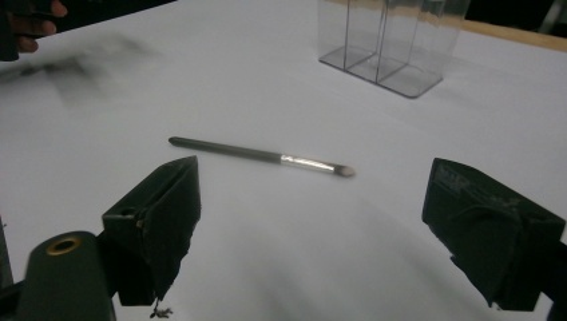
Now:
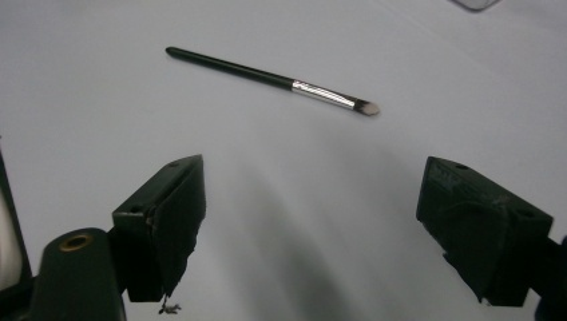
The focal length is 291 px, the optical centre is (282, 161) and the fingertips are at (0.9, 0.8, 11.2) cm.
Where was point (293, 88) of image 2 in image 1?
[282, 161]
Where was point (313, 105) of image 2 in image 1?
[299, 174]
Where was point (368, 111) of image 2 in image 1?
[346, 173]
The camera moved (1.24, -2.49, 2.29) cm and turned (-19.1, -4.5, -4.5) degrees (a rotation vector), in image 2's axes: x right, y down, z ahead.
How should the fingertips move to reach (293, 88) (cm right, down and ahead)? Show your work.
Match in image 1: (282, 161)
Lens distortion: small
With the camera's turn undone = (282, 161) rotated by (19.1, 4.5, 4.5) degrees = (310, 61)
Disparity in y = 61 - 88 = -27 px
Pixels from centre = 61 - 161 = -100 px
Depth = (focal length × move down - pixels from centre × move ahead) / disparity = (291 × (-2.49) - (-100) × 2.29) / (-27) = (-724.59 - (-229)) / (-27) = -495.59 / (-27) = 18.4 cm
Right of the camera = (x - centre x) × depth / focal length = (293 - 282) × 18.4 / 291 = 0.7 cm
Down from the camera = (y - centre y) × depth / focal length = (88 - 161) × 18.4 / 291 = -4.6 cm
From the fingertips = (right, down, depth) - fingertips = (0.7, -4.6, 18.4) - (0.9, 0.8, 11.2) = (-0.2, -5.4, 7.2) cm
Between the fingers? no
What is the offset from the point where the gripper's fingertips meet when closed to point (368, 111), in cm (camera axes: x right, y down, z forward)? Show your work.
Match in image 1: (346, 173)
Lens distortion: small
With the camera's turn undone = (346, 173) rotated by (19.1, 4.5, 4.5) degrees = (377, 79)
Disparity in y = 79 - 111 = -32 px
Pixels from centre = 79 - 161 = -82 px
Depth = (focal length × move down - pixels from centre × move ahead) / disparity = (291 × (-2.49) - (-82) × 2.29) / (-32) = (-724.59 - (-187.78)) / (-32) = -536.81 / (-32) = 16.8 cm
Right of the camera = (x - centre x) × depth / focal length = (368 - 282) × 16.8 / 291 = 5.0 cm
Down from the camera = (y - centre y) × depth / focal length = (111 - 161) × 16.8 / 291 = -2.9 cm
From the fingertips = (right, down, depth) - fingertips = (5.0, -2.9, 16.8) - (0.9, 0.8, 11.2) = (4.1, -3.7, 5.6) cm
Between the fingers? no
